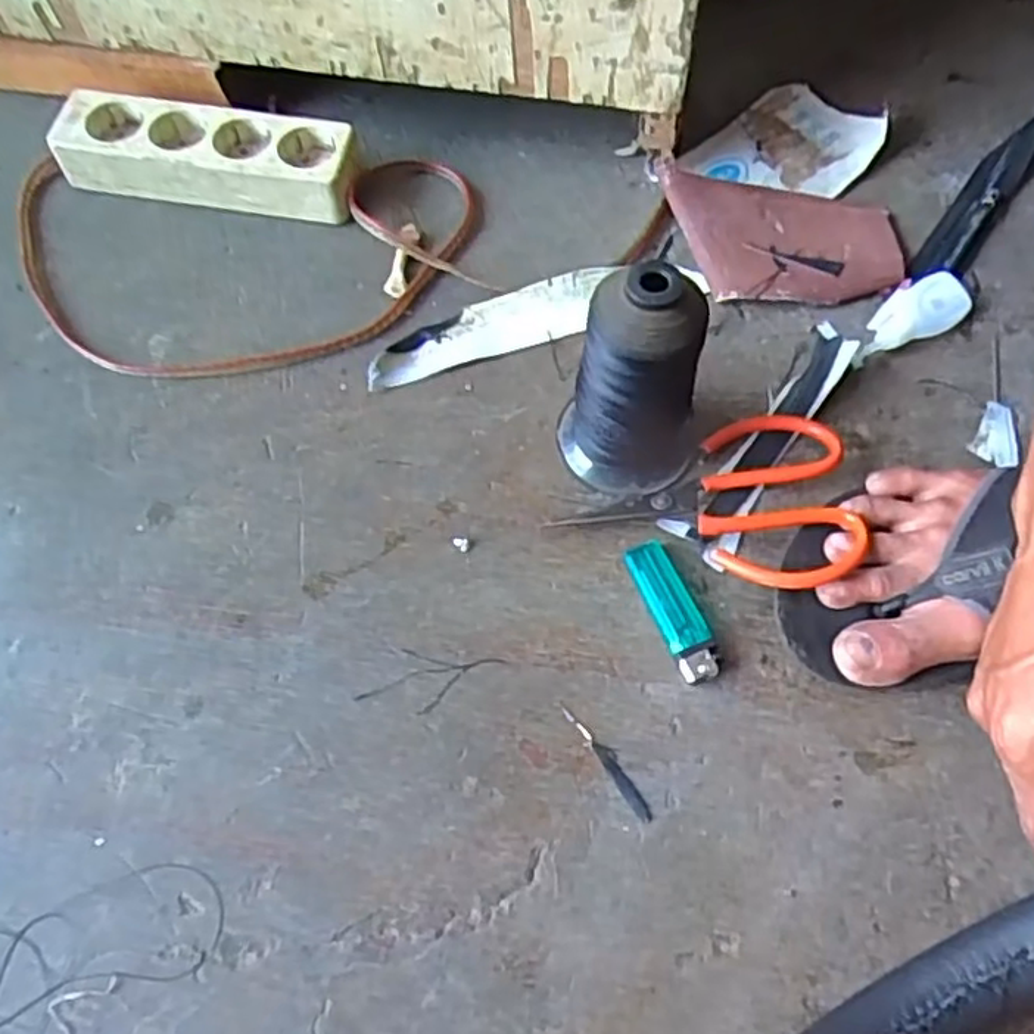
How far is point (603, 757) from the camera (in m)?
0.43
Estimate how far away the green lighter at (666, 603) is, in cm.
46.7
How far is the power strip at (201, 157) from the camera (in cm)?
59.6
